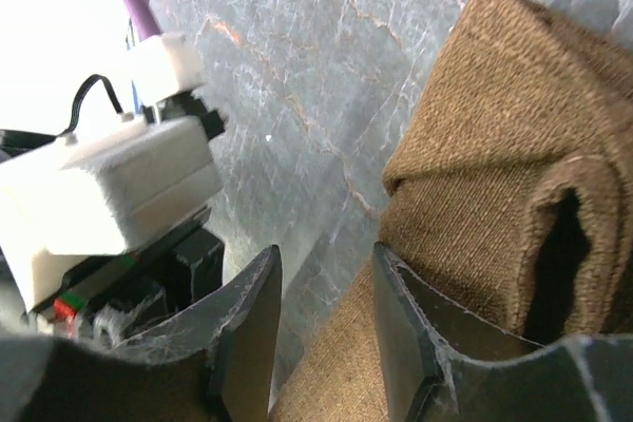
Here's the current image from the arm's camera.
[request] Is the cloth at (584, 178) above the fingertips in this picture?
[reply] Yes.
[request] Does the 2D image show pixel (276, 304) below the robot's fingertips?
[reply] Yes.
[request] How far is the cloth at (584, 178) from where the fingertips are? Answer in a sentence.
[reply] It's 8.5 cm.
